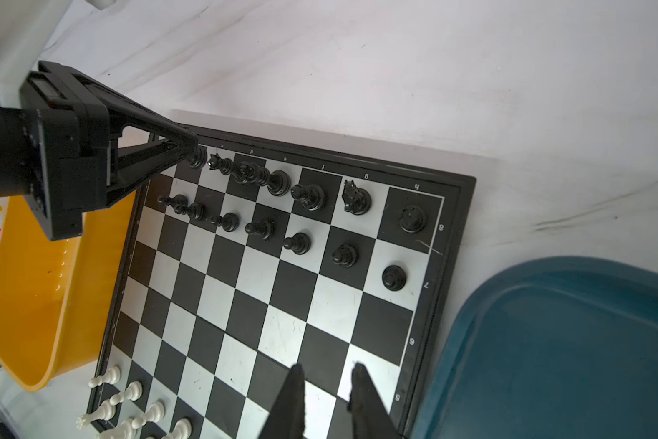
Question: Which gripper-frame move puts the fingers right at the white pawn at pixel (x=181, y=432)?
Answer: 12.2 centimetres to the left, then 17.4 centimetres down, then 7.8 centimetres forward

Question: How far forward along the approach axis does the blue tray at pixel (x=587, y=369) sit relative to the gripper's fingertips?
Answer: 4.2 centimetres

Question: Looking at the image, how far left or right of the fingertips is the blue tray?
Answer: 14.9 centimetres to the right

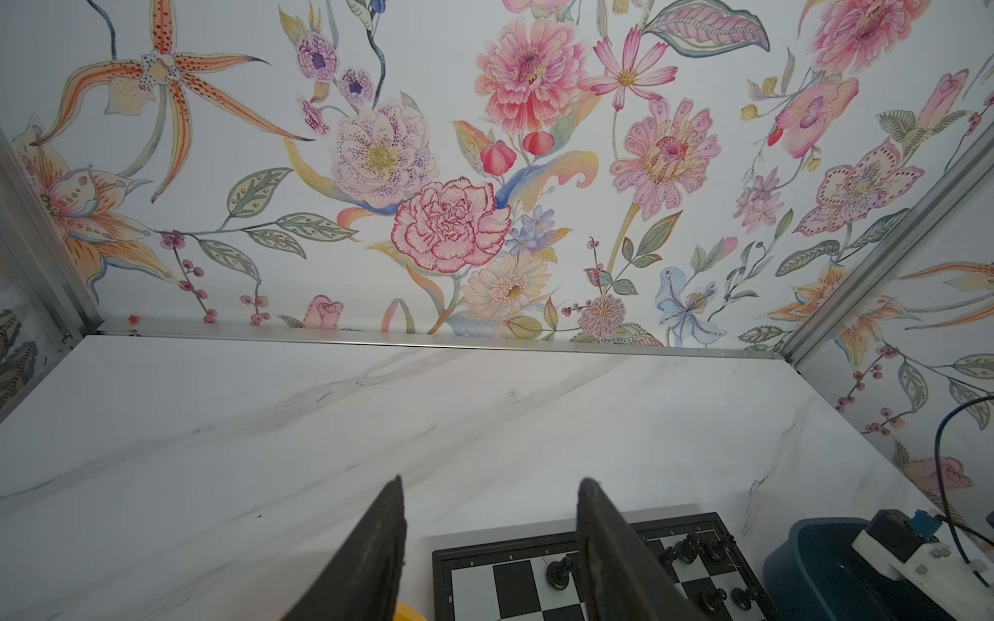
Question: Which gripper-frame move puts the fingers right at the black pawn at pixel (x=557, y=572)?
Answer: 5.9 centimetres to the right, then 24.5 centimetres down, then 11.0 centimetres forward

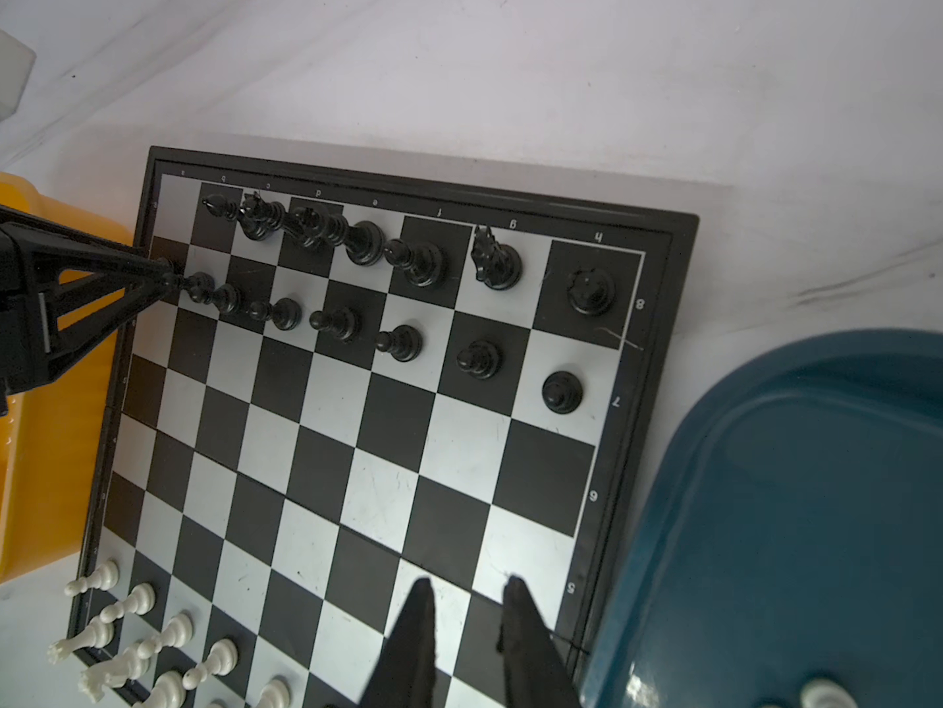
Question: Which gripper-frame move puts the fingers right at the white pawn at pixel (x=219, y=663)?
Answer: 12.7 centimetres to the left, then 15.5 centimetres down, then 7.8 centimetres forward

